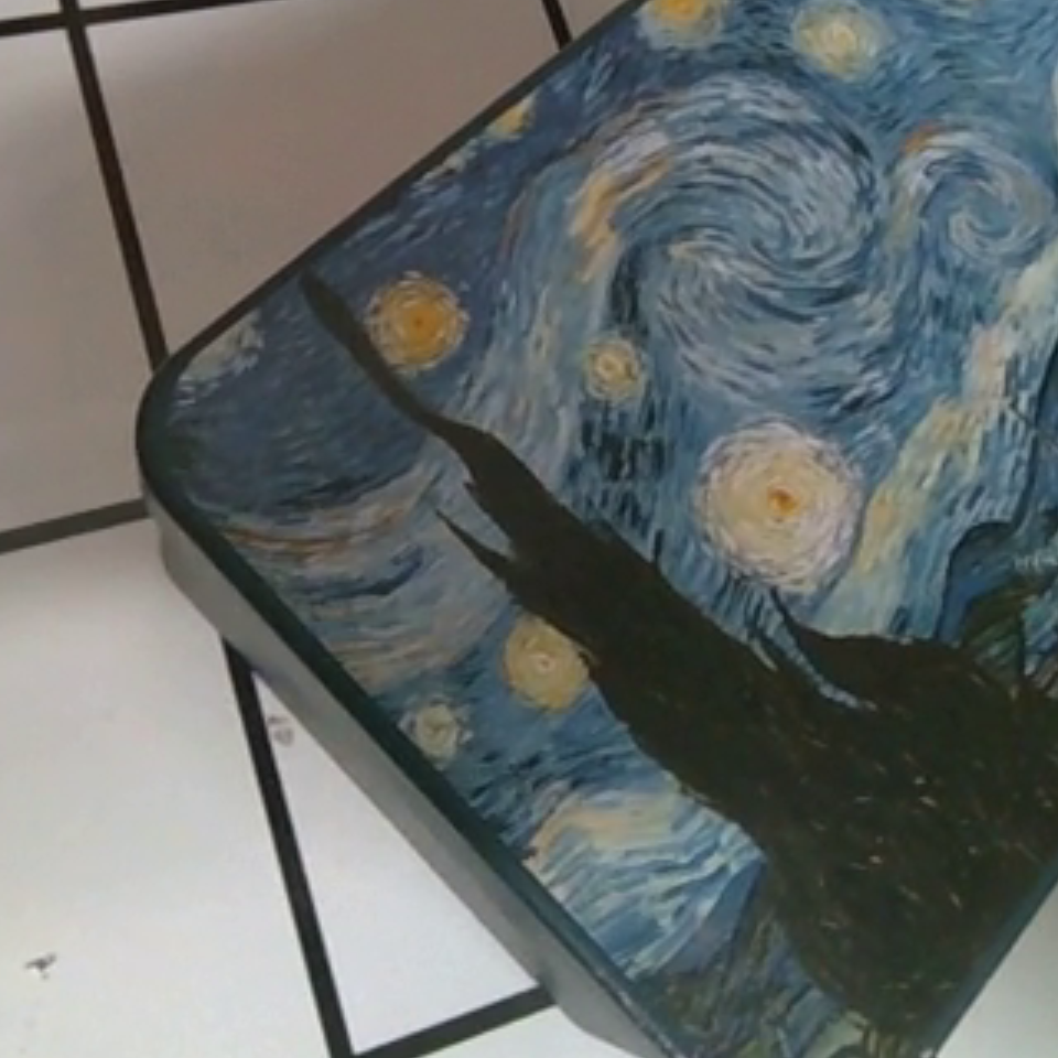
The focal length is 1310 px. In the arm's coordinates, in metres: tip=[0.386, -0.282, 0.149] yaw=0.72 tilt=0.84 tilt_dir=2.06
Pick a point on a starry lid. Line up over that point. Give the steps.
Starry lid: at (781, 500)
Where the gripper would land: (284, 875)
Error right in the picture ~ 0.057 m
Error up in the picture ~ 0.048 m
Picture right, in the arm's axes = (cos(yaw), sin(yaw)) = (cos(0.72), sin(0.72)) = (0.752, 0.659)
Picture up, in the arm's axes = (-sin(yaw), cos(yaw)) = (-0.659, 0.752)
Move = error right * picture right + error up * picture up = 0.057 * (0.752, 0.659) + 0.048 * (-0.659, 0.752) = (0.011, 0.074) m
Goal = tip + move = (0.386, -0.282) + (0.011, 0.074) = (0.397, -0.208) m
Length of the move = sqrt(0.011**2 + 0.074**2) = 0.075 m
Lined up before moving (within 0.02 m)? 0.075 >= 0.02, so no
